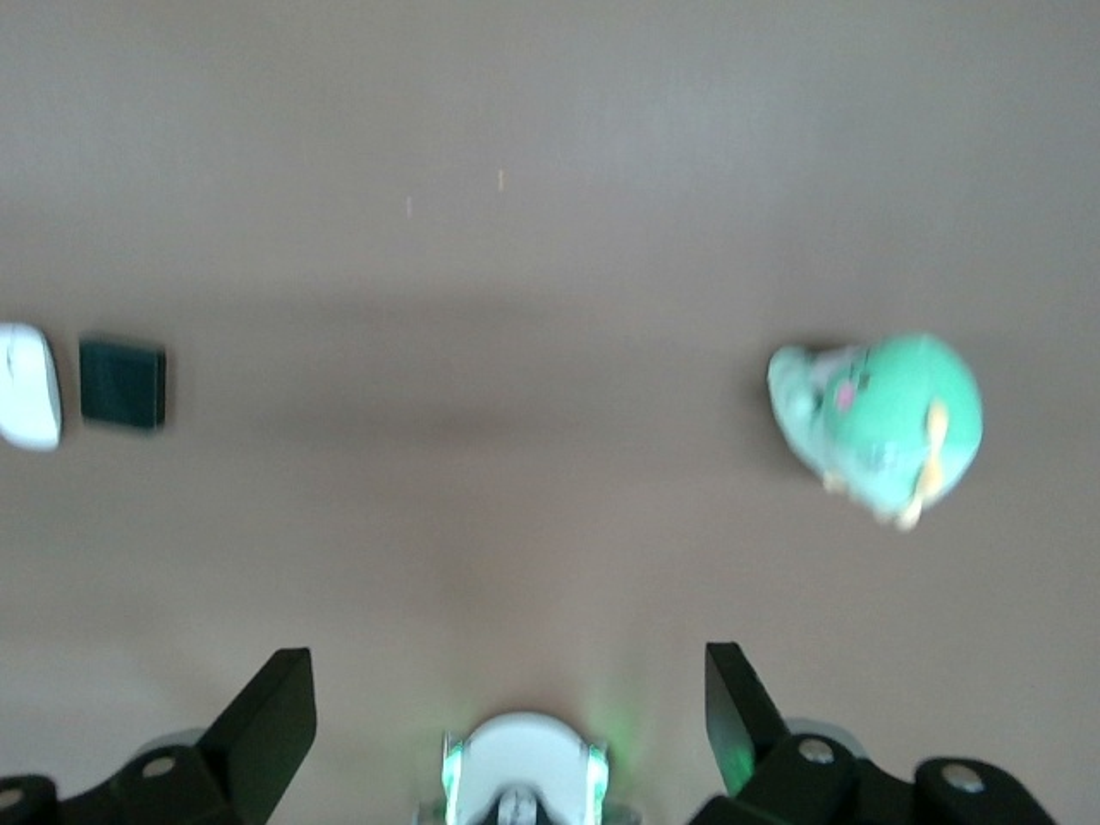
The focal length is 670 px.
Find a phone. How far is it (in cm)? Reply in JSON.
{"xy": [124, 384], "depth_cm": 61.6}
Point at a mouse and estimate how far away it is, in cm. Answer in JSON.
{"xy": [26, 387], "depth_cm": 62.5}
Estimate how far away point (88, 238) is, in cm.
59.3
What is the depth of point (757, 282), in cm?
59.0
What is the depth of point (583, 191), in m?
0.570
